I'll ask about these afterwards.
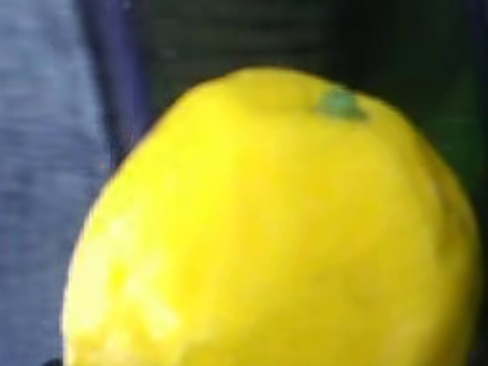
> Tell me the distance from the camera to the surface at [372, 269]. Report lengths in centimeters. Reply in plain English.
It's roughly 8.7 centimetres from the lens.
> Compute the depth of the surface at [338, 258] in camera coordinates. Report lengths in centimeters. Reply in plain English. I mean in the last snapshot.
About 8.7 centimetres.
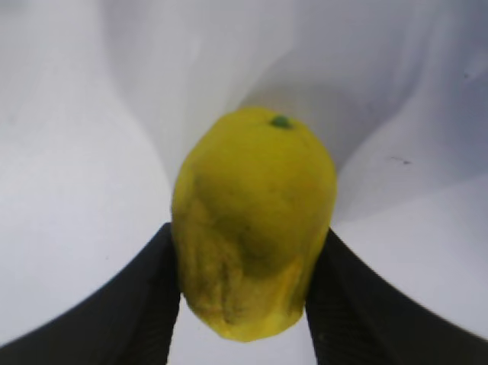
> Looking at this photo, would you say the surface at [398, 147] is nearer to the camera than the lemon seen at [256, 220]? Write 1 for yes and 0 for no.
0
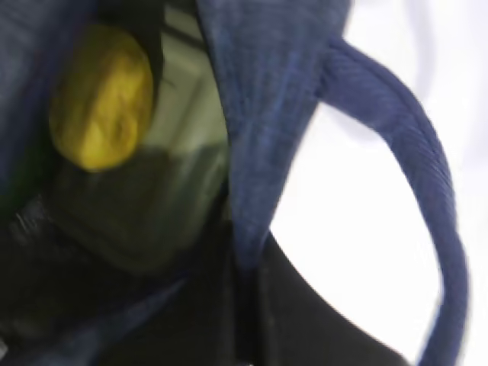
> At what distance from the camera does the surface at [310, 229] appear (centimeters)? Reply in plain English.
26.5 centimetres from the camera.
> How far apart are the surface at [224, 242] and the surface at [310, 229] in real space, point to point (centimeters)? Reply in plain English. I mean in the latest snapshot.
It comes to 17.3 centimetres.
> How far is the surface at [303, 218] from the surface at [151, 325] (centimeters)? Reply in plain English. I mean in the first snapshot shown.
It comes to 1.8 centimetres.
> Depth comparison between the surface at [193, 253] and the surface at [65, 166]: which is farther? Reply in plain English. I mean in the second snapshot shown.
It's the surface at [65, 166].
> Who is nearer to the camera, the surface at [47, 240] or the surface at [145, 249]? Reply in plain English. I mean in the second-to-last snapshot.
The surface at [145, 249] is the nearer one.
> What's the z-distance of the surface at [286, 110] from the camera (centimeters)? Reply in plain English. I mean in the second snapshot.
11.3 centimetres.
